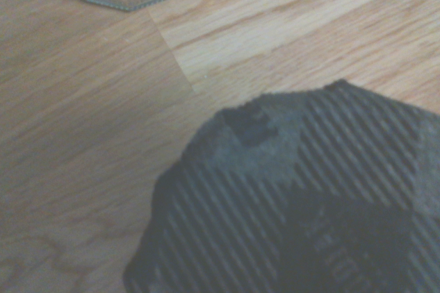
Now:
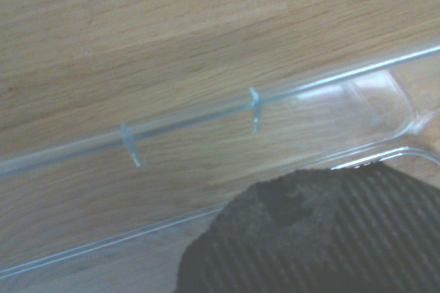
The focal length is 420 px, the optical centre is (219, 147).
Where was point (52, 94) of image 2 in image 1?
out of view
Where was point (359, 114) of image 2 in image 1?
out of view
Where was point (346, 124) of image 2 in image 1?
out of view
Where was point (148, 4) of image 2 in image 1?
out of view
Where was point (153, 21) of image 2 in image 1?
out of view
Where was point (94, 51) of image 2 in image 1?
out of view
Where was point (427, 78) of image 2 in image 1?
out of view
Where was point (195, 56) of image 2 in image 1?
out of view
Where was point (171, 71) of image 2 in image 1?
out of view
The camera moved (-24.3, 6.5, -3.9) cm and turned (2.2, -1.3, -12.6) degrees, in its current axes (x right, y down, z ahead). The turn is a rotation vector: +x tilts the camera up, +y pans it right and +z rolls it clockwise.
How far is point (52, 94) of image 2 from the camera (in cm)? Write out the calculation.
In image 1: out of view, so can't triangulate
Depth by eye ≈ 22.3 cm
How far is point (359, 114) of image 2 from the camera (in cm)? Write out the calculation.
In image 1: out of view, so can't triangulate
Depth by eye ≈ 23.3 cm
